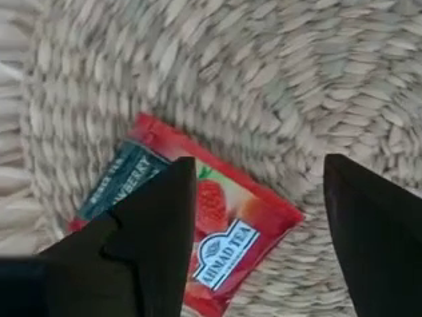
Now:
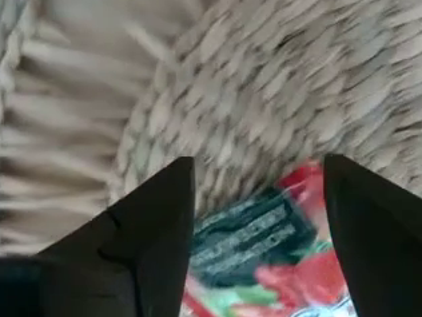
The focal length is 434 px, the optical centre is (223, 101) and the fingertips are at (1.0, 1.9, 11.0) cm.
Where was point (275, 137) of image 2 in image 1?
[116, 105]
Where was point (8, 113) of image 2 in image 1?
out of view
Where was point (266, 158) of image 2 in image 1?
[120, 123]
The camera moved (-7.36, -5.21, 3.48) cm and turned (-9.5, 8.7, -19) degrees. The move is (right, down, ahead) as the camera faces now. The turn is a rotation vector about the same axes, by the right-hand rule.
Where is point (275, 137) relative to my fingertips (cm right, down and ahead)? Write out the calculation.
In image 1: (116, 105)
Lens distortion: small
With the camera's turn undone = (116, 105) rotated by (9.5, -8.7, 19) degrees = (58, -17)
Parallax in x = 58 − 275 = -217 px
Pixels from centre = 58 − 223 = -165 px
Depth = (focal length × move right − pixels from centre × move ahead) / parallax = (434 × (-7.36) − (-165) × 3.48) / (-217) = (-3194.24 − (-574.2)) / (-217) = -2620.04 / (-217) = 12.1 cm
Right of the camera = (x − centre x) × depth / focal length = (275 − 223) × 12.1 / 434 = 1.4 cm
Down from the camera = (y − centre y) × depth / focal length = (137 − 101) × 12.1 / 434 = 1.0 cm
From the fingertips = (right, down, depth) − fingertips = (1.4, 1.0, 12.1) − (1.0, 1.9, 11.0) = (0.4, -0.9, 1.1) cm
Would the fingertips close on that exact spot? maybe
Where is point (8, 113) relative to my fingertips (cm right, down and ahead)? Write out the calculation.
In image 1: out of view, so can't triangulate
Depth ≈ 11.6 cm
Right of the camera = (x − centre x) × depth / focal length = (8 − 223) × 11.6 / 434 = -5.7 cm
Down from the camera = (y − centre y) × depth / focal length = (113 − 101) × 11.6 / 434 = 0.3 cm
From the fingertips = (right, down, depth) − fingertips = (-5.7, 0.3, 11.6) − (1.0, 1.9, 11.0) = (-6.7, -1.6, 0.6) cm
Would the fingertips close on that exact spot? no
